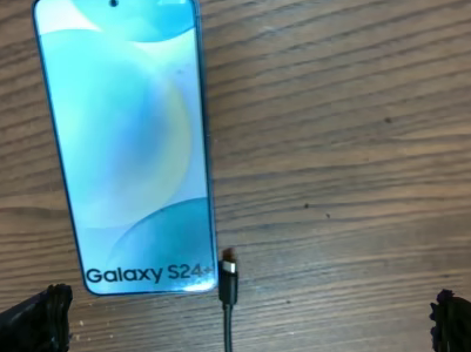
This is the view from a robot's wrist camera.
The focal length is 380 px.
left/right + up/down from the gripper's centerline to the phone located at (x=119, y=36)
0.06 m left; 0.05 m up

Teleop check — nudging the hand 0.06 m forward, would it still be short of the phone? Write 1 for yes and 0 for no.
1

